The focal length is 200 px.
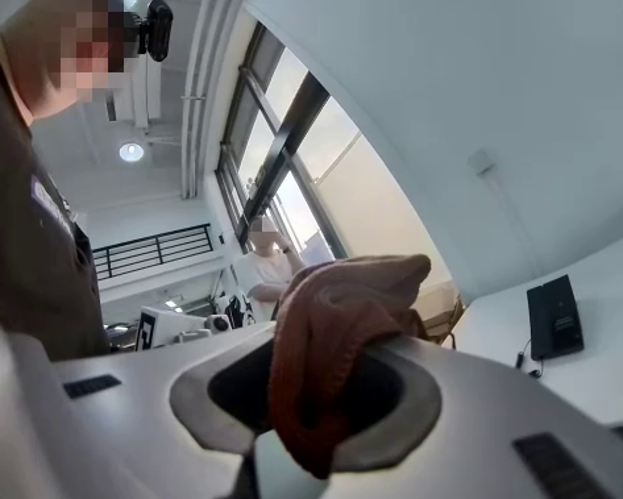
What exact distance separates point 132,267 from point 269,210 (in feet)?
11.148

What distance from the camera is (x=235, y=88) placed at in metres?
2.582

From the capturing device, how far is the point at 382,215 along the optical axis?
141.6 centimetres

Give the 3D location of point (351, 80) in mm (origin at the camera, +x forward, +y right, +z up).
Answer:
(913, 243, 979)

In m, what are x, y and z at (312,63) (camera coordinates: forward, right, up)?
(1.052, 0.020, 1.303)

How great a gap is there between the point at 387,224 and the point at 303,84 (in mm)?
1419

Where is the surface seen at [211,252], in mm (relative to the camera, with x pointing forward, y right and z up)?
(4138, -2221, -94)

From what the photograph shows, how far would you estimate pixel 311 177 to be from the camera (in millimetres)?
1905

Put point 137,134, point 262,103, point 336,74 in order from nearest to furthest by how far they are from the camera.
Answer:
point 336,74, point 262,103, point 137,134

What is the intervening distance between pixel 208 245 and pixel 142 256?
1490 millimetres

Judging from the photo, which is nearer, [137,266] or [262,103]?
[262,103]

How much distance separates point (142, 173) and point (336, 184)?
5097 mm

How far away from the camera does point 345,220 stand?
170.3 cm

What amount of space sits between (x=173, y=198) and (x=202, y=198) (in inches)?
29.15

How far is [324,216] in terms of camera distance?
1806mm

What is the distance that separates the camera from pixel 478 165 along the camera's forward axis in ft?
2.025

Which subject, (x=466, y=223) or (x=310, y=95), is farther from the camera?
(x=310, y=95)

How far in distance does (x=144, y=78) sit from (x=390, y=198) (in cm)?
418.7

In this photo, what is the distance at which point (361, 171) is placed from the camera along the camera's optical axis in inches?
56.94

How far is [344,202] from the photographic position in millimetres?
1662

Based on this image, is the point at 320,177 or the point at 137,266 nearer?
the point at 320,177

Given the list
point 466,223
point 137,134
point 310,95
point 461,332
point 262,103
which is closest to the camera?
point 461,332

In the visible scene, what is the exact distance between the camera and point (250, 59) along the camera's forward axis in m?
2.150
